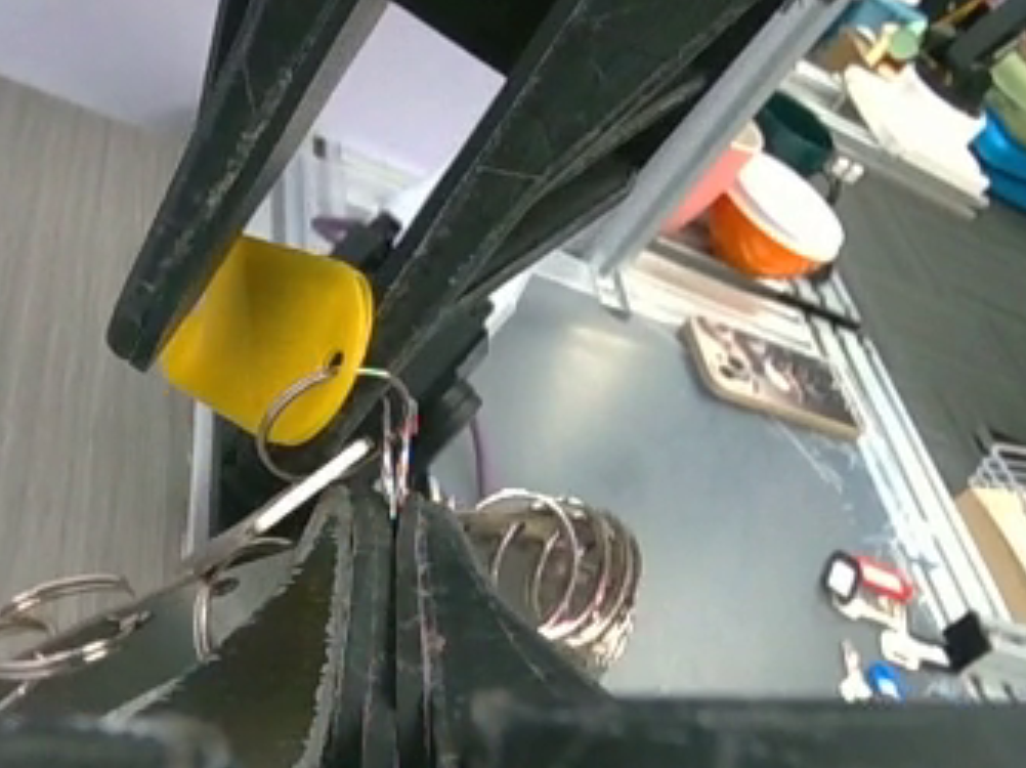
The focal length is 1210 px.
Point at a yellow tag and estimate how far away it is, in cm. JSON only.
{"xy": [281, 317], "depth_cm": 14.1}
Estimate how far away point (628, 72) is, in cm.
12.9
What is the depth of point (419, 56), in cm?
76.3
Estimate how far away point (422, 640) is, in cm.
9.4
